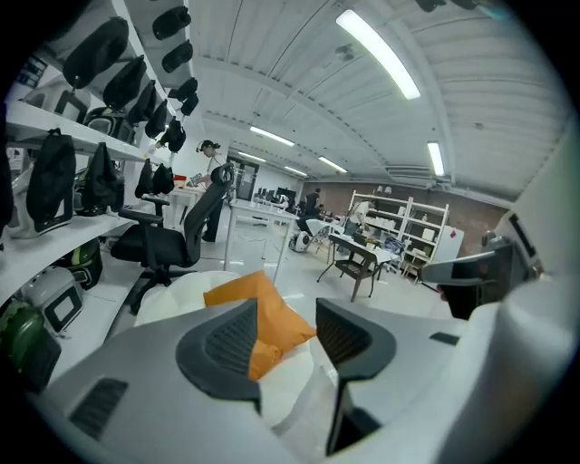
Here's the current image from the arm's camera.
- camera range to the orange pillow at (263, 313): 56 centimeters.
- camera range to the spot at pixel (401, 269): 302 centimeters.
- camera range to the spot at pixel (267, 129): 346 centimeters.
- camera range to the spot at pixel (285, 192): 526 centimeters.
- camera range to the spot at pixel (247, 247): 232 centimeters.
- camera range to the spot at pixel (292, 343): 47 centimeters.
